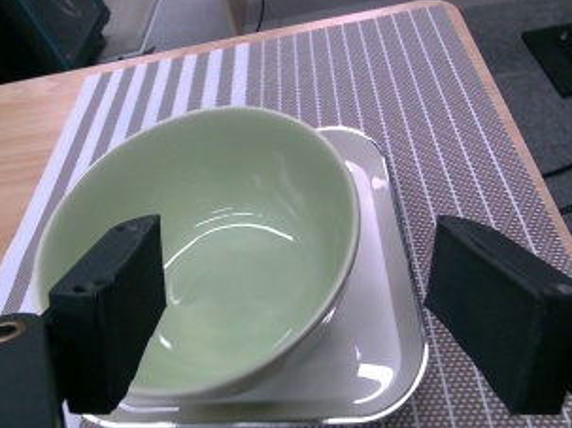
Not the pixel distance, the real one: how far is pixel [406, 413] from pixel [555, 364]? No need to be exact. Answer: about 10 cm
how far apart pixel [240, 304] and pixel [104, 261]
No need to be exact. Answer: about 13 cm
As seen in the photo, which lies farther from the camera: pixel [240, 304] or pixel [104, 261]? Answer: pixel [240, 304]
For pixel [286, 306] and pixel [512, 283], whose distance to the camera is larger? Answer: pixel [286, 306]
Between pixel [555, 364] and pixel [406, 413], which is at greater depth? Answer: pixel [406, 413]
